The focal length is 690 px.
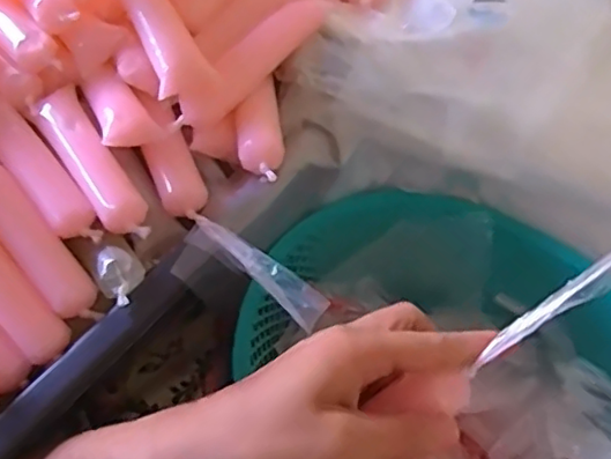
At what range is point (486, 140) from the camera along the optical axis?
425 millimetres

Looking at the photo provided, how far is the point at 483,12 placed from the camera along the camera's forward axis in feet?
1.470

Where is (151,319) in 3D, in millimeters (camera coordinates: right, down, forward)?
(-82, 48, 358)

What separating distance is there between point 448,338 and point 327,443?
7.6 centimetres

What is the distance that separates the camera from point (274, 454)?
10.70 inches

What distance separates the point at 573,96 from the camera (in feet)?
1.449

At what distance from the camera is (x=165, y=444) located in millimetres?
289

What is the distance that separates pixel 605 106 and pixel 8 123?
0.352 metres

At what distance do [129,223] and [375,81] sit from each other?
16.6 centimetres

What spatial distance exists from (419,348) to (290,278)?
0.082m

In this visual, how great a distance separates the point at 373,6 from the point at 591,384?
0.897ft

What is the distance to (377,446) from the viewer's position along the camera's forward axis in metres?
0.282

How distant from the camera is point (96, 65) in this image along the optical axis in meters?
0.401

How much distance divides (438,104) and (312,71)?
0.076m

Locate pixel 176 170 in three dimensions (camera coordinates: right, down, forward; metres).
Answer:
(-0.073, -0.033, 0.382)

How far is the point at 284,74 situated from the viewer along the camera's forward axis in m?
0.427

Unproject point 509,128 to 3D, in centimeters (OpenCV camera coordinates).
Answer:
(11.7, -5.8, 42.9)

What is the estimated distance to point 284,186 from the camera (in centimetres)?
39.9
